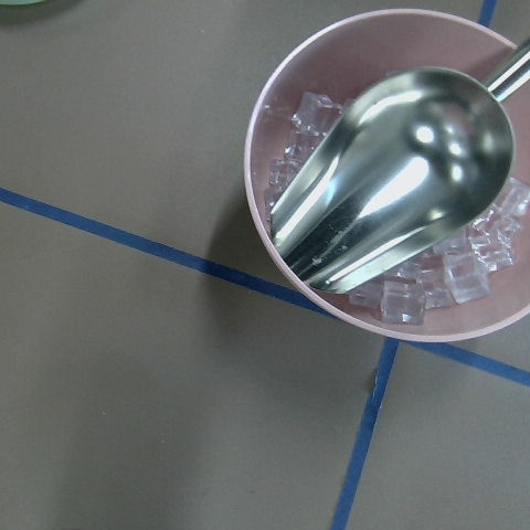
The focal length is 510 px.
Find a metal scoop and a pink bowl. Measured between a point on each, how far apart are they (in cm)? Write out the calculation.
Metal scoop: at (416, 159), depth ~ 31.2 cm
Pink bowl: at (345, 57), depth ~ 33.8 cm
Offset across the image ~ 8.1 cm
Depth offset = 33.8 - 31.2 = 2.6 cm
Total distance = sqrt(offset across the image**2 + depth offset**2) = sqrt(8.1**2 + 2.6**2) = 8.5 cm
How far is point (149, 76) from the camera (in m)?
0.409
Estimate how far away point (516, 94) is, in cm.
32.8
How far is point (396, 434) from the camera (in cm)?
36.2
